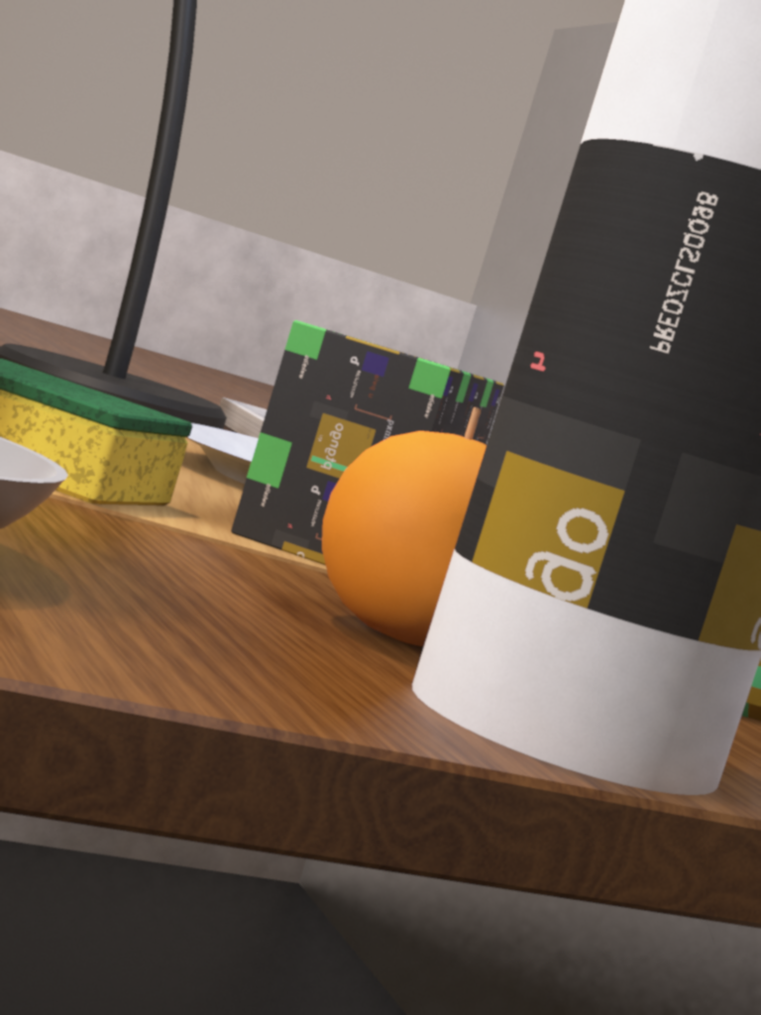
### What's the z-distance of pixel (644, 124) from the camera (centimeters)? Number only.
41.4

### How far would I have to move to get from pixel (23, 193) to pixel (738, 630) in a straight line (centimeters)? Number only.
158.3

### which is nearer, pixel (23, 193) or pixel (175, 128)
pixel (175, 128)

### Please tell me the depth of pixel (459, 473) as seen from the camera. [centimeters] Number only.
49.8

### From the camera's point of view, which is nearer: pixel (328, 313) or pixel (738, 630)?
pixel (738, 630)

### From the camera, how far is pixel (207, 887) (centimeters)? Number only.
207.6

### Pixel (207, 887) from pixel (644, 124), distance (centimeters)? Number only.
178.0

